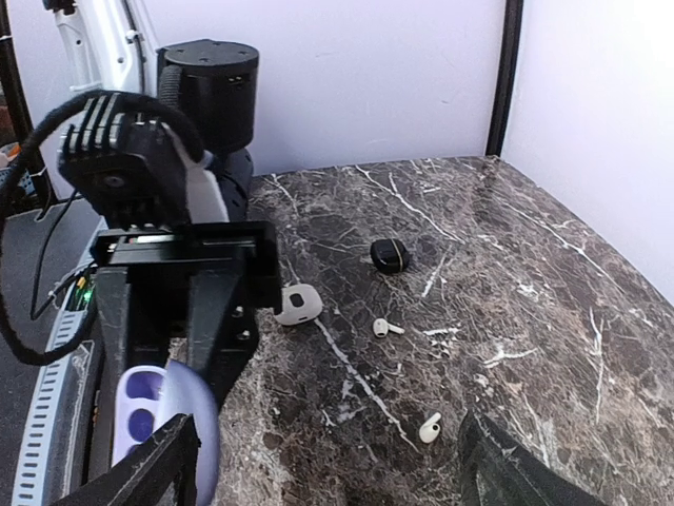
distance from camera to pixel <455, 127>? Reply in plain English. It's about 75.7 cm away.
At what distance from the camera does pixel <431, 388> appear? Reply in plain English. I'd say 30.8 cm.
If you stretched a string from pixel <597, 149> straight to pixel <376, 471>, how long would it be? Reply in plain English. I get 63.1 cm.
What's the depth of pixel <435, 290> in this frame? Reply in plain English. Close to 41.1 cm.
